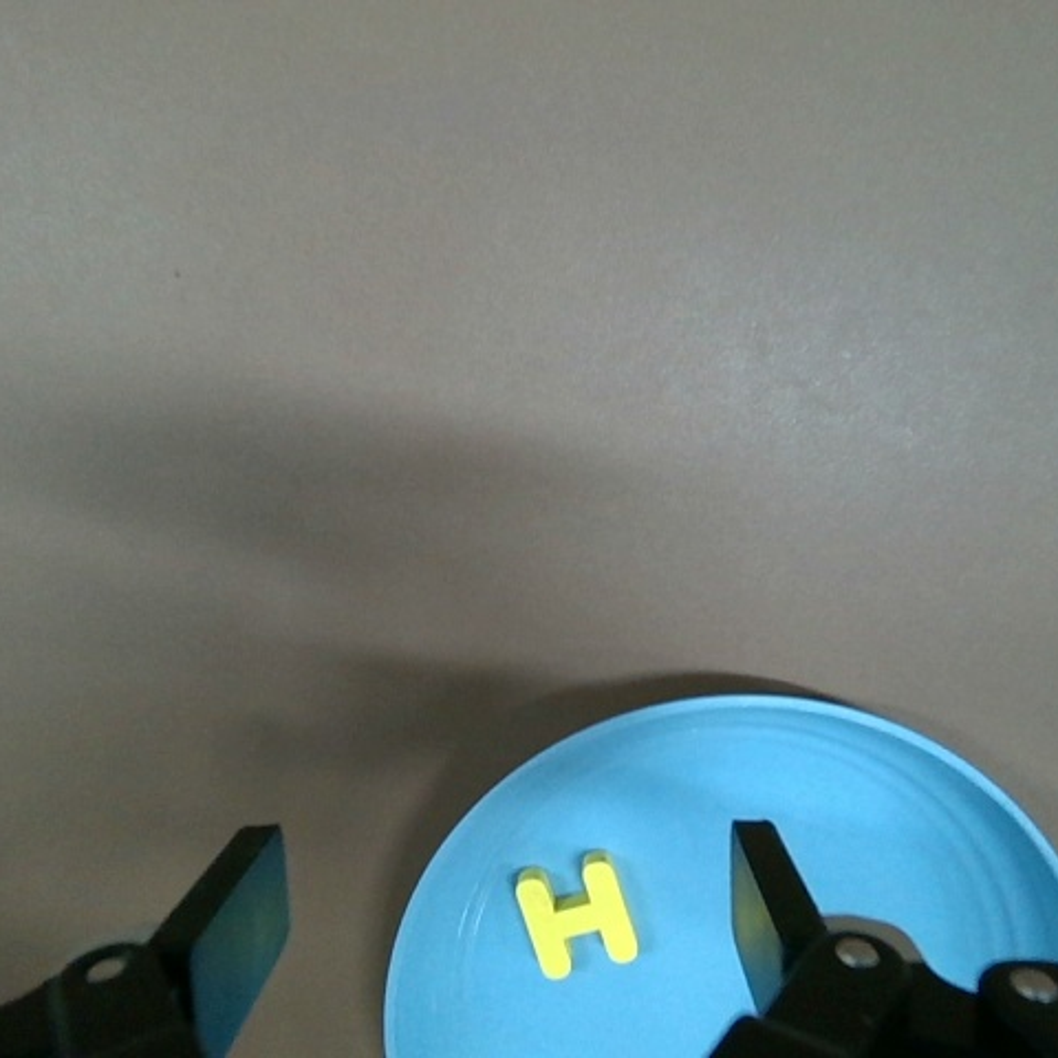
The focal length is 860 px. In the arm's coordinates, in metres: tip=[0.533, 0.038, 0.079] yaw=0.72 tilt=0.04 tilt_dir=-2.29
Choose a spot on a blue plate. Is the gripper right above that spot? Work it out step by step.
Blue plate: pixel (913, 772)
Spot straight below the gripper: (536, 707)
Error right in the image ~ 0.104 m
Error up in the image ~ -0.016 m
Image right, in the arm's axes = (cos(yaw), sin(yaw)) = (cos(0.72), sin(0.72)) = (0.752, 0.659)
Image up, in the arm's axes = (-sin(yaw), cos(yaw)) = (-0.659, 0.752)
Move = error right * image right + error up * image up = 0.104 * (0.752, 0.659) + (-0.016) * (-0.659, 0.752) = (0.089, 0.057) m
New position = tip + move = (0.533, 0.038) + (0.089, 0.057) = (0.622, 0.095) m
Length of the move = sqrt(0.089**2 + 0.057**2) = 0.106 m
Lined up (within 0.02 m)? 0.106 >= 0.02, so no
